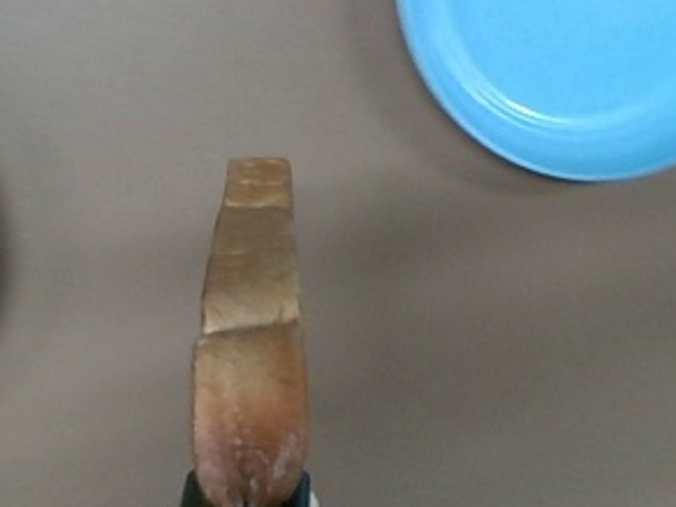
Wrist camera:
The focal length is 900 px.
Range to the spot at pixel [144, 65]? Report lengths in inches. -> ~16.0in
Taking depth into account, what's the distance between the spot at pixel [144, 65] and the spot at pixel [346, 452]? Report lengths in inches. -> ~8.6in
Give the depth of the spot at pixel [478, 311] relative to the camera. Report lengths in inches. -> ~18.2in
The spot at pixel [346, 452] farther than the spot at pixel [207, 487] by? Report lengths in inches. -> ~13.0in
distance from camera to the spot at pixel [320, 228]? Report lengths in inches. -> ~17.2in
